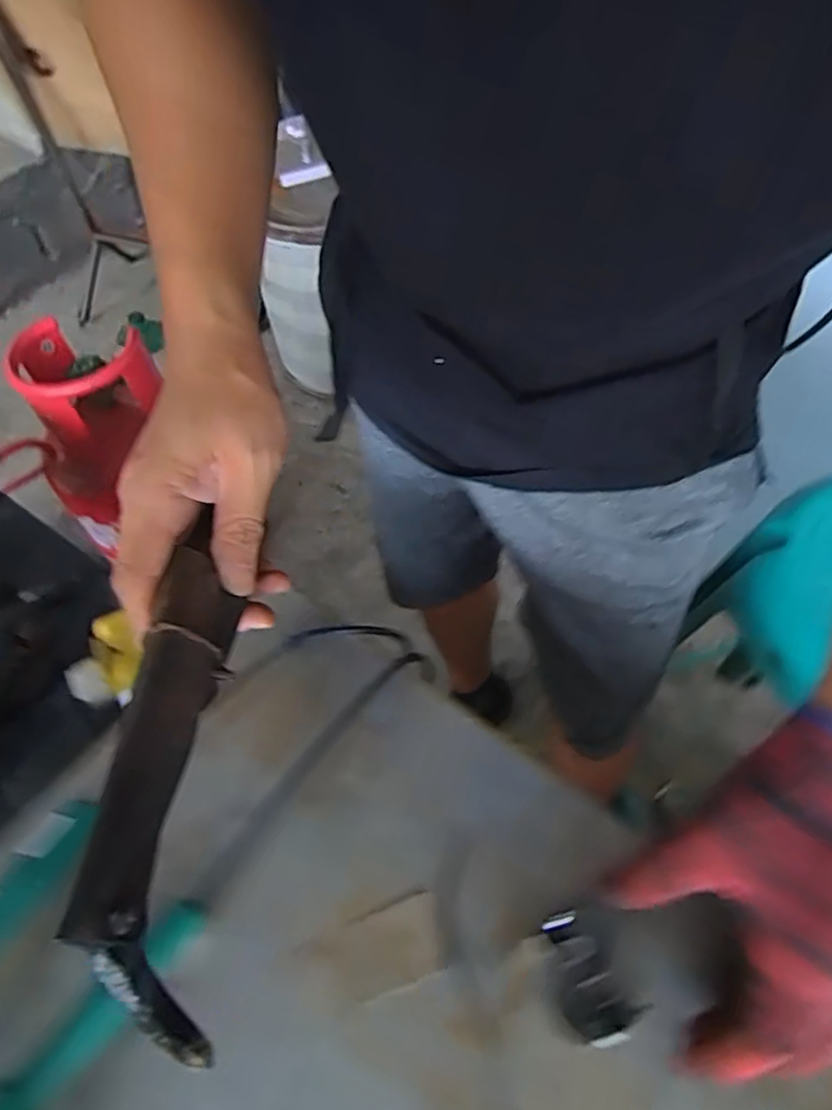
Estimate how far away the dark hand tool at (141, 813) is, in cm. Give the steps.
Opposite edges: (208, 504), (169, 1056)
Actual span across the view: about 21.1 cm
Span in the image = sqrt((208 - 169)^2 + (1056 - 504)^2) = 553 px
Focal length: about 650 px
Distance = focal length * actual span / span in the image = 650 * 21.1 / 553 = 24.8 cm
